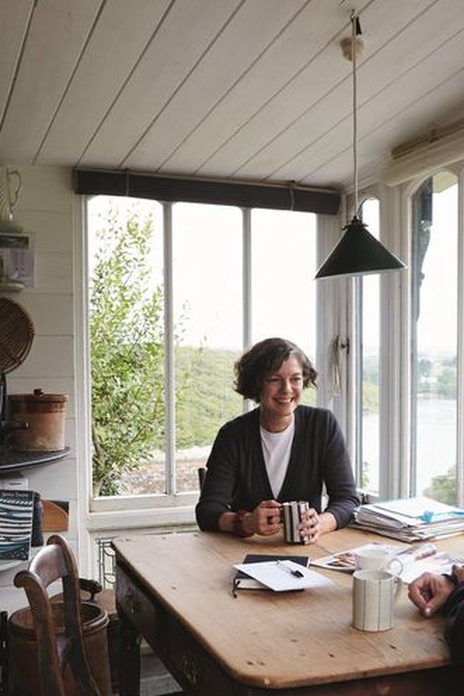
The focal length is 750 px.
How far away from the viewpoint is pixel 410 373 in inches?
139

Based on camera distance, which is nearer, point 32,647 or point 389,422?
point 32,647

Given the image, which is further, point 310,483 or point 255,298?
point 255,298

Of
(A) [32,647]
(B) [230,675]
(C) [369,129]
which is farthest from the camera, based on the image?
(C) [369,129]

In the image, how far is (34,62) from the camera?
2597 millimetres

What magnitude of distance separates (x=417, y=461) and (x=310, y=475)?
1.06 metres

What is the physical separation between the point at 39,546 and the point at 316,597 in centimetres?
189

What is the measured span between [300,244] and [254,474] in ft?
6.31

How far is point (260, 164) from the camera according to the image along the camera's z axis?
148 inches

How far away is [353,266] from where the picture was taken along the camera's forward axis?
93.8 inches

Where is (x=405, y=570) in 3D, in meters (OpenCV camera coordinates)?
(0.44, 0.56, 1.86)

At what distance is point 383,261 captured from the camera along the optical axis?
238 cm

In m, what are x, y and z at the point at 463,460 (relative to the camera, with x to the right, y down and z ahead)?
(0.98, 0.48, 3.16)

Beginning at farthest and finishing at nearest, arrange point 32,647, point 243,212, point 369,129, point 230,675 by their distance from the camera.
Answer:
point 243,212 → point 369,129 → point 32,647 → point 230,675

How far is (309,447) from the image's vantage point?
266 cm

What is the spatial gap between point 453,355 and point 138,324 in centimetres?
158

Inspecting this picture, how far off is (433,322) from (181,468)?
150cm

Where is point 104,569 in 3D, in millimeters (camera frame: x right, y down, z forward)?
(-645, 1118, 3720)

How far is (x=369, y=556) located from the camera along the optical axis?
168 centimetres

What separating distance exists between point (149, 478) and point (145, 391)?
1.49ft

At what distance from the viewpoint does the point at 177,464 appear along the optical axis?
3.93 meters

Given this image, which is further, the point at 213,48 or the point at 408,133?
the point at 408,133

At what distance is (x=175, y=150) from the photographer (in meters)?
3.50
